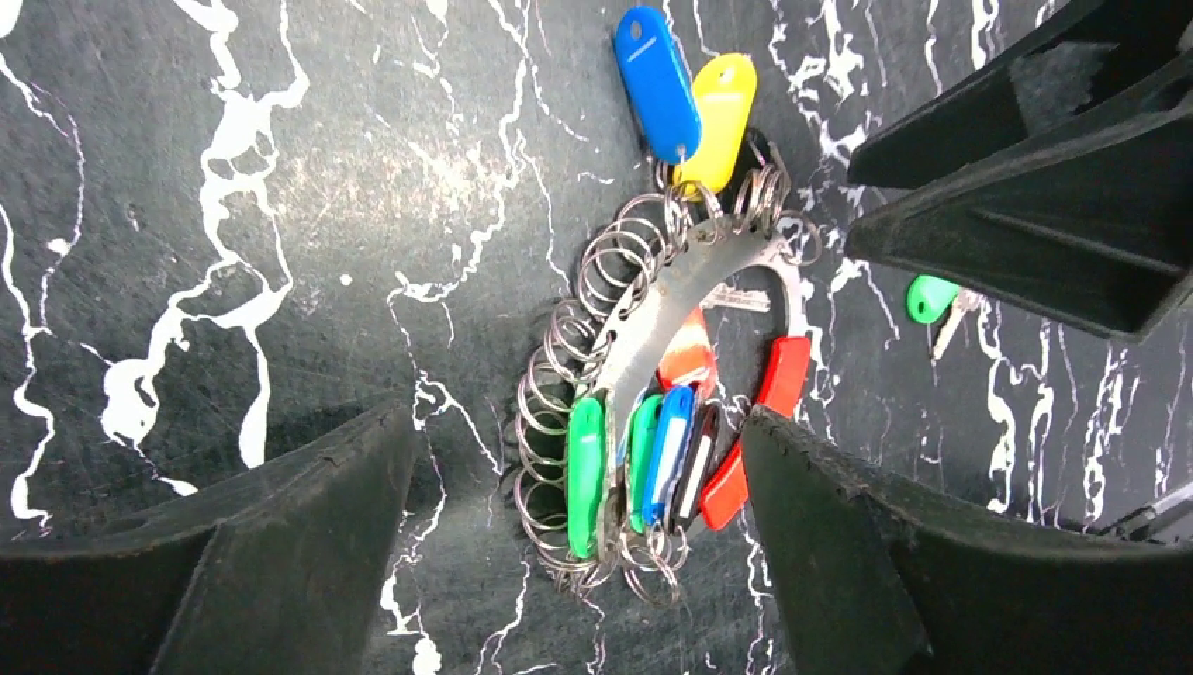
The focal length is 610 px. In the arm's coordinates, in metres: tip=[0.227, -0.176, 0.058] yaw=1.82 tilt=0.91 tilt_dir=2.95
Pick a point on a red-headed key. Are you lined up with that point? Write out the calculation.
Red-headed key: at (726, 491)
Where the gripper would land if it went straight down: (506, 390)
Error right in the picture ≈ 0.084 m
Error up in the picture ≈ -0.043 m
Picture right, in the arm's axes = (cos(yaw), sin(yaw)) = (cos(1.82), sin(1.82)) = (-0.247, 0.969)
Picture up, in the arm's axes = (-sin(yaw), cos(yaw)) = (-0.969, -0.247)
Move = error right × picture right + error up × picture up = 0.084 × (-0.247, 0.969) + (-0.043) × (-0.969, -0.247) = (0.021, 0.092) m
Goal = tip + move = (0.227, -0.176) + (0.021, 0.092) = (0.248, -0.084) m
Length of the move = √(0.021² + 0.092²) = 0.094 m
Lined up (within 0.02 m)? 0.094 ≥ 0.02, so no
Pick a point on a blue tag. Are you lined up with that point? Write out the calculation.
Blue tag: at (656, 80)
Where the gripper would land if it went straight down: (506, 390)
Error right in the picture ≈ 0.044 m
Error up in the picture ≈ 0.095 m
Picture right, in the arm's axes = (cos(yaw), sin(yaw)) = (cos(1.82), sin(1.82)) = (-0.247, 0.969)
Picture up, in the arm's axes = (-sin(yaw), cos(yaw)) = (-0.969, -0.247)
Move = error right × picture right + error up × picture up = 0.044 × (-0.247, 0.969) + 0.095 × (-0.969, -0.247) = (-0.103, 0.019) m
Goal = tip + move = (0.227, -0.176) + (-0.103, 0.019) = (0.124, -0.157) m
Length of the move = √((-0.103)² + 0.019²) = 0.105 m
Lined up (within 0.02 m)? 0.105 ≥ 0.02, so no
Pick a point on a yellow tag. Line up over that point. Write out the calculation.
Yellow tag: at (726, 78)
Where the gripper would land if it went straight down: (506, 390)
Error right in the picture ≈ 0.065 m
Error up in the picture ≈ 0.098 m
Picture right, in the arm's axes = (cos(yaw), sin(yaw)) = (cos(1.82), sin(1.82)) = (-0.247, 0.969)
Picture up, in the arm's axes = (-sin(yaw), cos(yaw)) = (-0.969, -0.247)
Move = error right × picture right + error up × picture up = 0.065 × (-0.247, 0.969) + 0.098 × (-0.969, -0.247) = (-0.111, 0.039) m
Goal = tip + move = (0.227, -0.176) + (-0.111, 0.039) = (0.116, -0.137) m
Length of the move = √((-0.111)² + 0.039²) = 0.118 m
Lined up before the move (within 0.02 m)? 0.118 ≥ 0.02, so no
